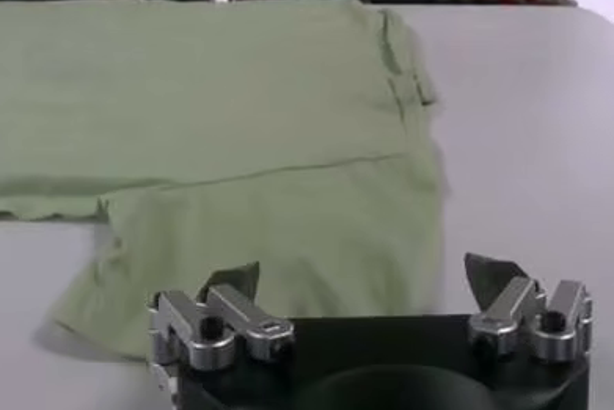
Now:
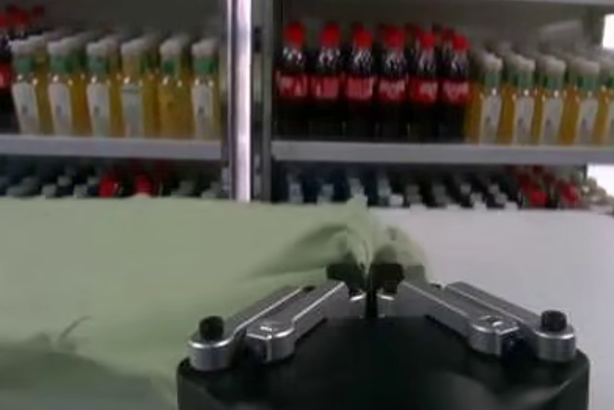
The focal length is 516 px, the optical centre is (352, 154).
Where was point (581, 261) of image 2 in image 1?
[558, 43]
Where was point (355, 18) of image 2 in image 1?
out of view
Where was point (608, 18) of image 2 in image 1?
out of view
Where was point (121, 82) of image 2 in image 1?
out of view
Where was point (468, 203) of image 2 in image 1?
hidden
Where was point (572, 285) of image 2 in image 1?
[548, 59]
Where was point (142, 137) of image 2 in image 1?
out of view
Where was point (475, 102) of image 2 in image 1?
out of view
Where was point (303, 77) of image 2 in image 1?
out of view
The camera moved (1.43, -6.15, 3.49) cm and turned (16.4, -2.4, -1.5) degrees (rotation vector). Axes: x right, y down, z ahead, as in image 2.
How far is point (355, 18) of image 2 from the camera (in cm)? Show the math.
Match in image 1: out of view, so can't triangulate
Depth ~ 138.4 cm
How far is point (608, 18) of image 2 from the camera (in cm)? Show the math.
Match in image 1: out of view, so can't triangulate
Depth ~ 145.1 cm
